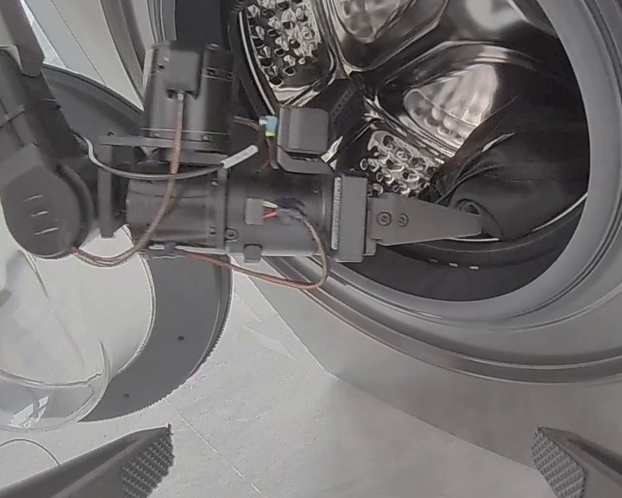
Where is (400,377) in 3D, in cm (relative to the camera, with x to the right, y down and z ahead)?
(10.6, 15.5, 44.3)

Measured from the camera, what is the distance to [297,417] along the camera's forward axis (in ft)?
2.156

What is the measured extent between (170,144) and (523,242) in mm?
247

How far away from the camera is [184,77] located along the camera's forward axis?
19.0 cm

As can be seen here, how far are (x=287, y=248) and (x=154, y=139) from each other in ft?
0.312

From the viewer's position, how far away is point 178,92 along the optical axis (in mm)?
193

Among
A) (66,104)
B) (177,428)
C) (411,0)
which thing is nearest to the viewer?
(66,104)

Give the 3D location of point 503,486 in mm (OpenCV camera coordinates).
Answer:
(241, 308, 414)

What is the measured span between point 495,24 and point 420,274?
0.927 ft

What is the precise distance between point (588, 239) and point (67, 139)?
0.275 m

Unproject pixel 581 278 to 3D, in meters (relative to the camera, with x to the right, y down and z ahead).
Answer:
(0.139, 0.016, 0.171)

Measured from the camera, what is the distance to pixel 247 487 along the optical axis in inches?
23.39

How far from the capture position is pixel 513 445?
1.273 ft

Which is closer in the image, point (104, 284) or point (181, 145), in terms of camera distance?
point (181, 145)

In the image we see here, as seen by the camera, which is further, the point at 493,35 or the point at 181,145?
the point at 493,35

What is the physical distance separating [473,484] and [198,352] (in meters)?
0.393

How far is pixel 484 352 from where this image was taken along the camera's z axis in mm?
288

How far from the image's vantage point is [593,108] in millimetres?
113

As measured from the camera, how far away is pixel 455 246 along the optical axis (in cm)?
32.5

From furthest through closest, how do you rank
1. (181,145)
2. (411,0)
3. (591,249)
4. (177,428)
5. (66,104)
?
(177,428) → (411,0) → (66,104) → (181,145) → (591,249)

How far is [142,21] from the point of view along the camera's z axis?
0.263 metres

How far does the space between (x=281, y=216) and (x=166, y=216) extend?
64 mm

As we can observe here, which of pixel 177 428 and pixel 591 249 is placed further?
pixel 177 428
